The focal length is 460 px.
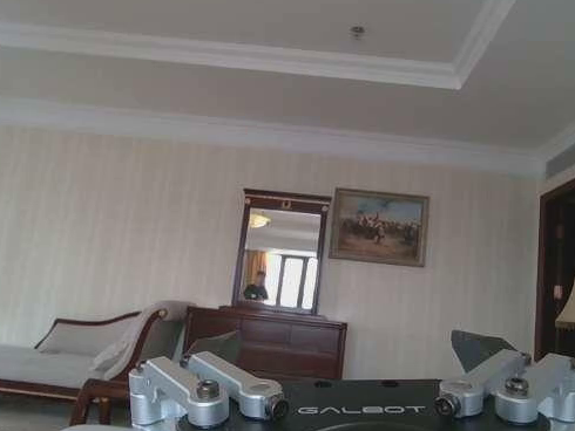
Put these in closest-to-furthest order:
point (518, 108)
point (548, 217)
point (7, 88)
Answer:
point (518, 108) → point (548, 217) → point (7, 88)

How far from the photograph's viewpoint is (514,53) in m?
2.591

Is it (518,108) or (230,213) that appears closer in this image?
(518,108)

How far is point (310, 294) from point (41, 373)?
6.453 ft

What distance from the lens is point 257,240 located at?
154.07 inches

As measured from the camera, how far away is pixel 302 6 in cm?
265.4

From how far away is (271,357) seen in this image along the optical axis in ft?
10.805

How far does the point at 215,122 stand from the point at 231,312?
5.689ft

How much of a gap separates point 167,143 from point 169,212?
62.5 cm

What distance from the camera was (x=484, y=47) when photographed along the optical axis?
257.4cm

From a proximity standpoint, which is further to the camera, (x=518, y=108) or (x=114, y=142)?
(x=114, y=142)

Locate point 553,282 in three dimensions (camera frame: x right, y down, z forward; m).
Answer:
(2.138, 0.542, 3.543)

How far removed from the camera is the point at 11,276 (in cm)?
403.4

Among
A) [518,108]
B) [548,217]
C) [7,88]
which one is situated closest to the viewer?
[518,108]

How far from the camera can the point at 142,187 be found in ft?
13.518

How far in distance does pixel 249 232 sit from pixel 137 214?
983mm

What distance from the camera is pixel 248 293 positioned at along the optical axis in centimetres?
382.9

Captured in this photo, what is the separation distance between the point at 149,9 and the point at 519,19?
2.107 meters

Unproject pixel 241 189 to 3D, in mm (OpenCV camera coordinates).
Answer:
(-393, -224, 4057)

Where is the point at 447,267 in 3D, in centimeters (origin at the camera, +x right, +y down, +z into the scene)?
(134.8, 44.0, 379.2)

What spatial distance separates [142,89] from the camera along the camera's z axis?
3783 millimetres

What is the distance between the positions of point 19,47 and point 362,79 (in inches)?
92.74

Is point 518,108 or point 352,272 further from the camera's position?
point 352,272
